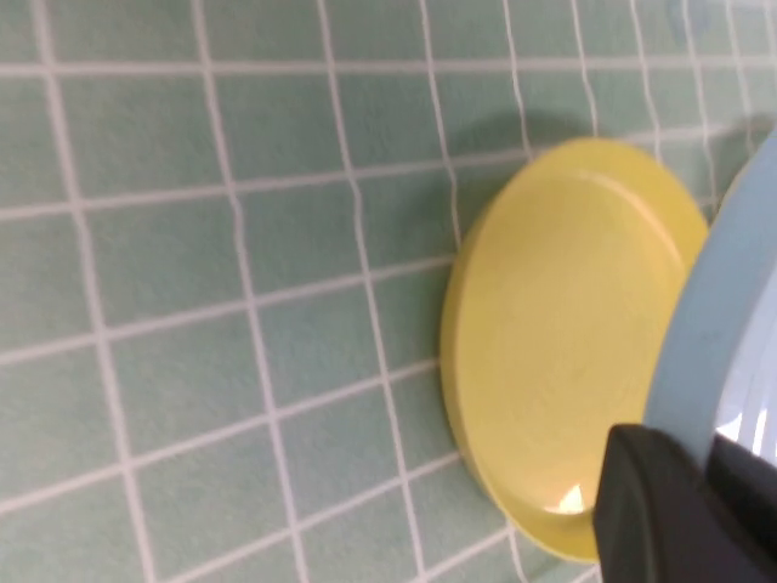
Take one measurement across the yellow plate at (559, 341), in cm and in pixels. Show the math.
Real size ≈ 17.6 cm
Opposite edges: (495, 502), (616, 141)
Apparent size = √((616 - 495)² + (502 - 141)²) = 381 px
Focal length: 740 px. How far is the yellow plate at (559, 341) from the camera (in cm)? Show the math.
Depth = focal length × real size / apparent size = 740 × 17.6 / 381 = 34.2 cm
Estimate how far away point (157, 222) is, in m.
0.252
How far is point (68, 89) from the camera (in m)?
0.238
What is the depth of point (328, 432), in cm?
27.9
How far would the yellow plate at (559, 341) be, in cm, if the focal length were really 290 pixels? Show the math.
Depth = focal length × real size / apparent size = 290 × 17.6 / 381 = 13.4 cm
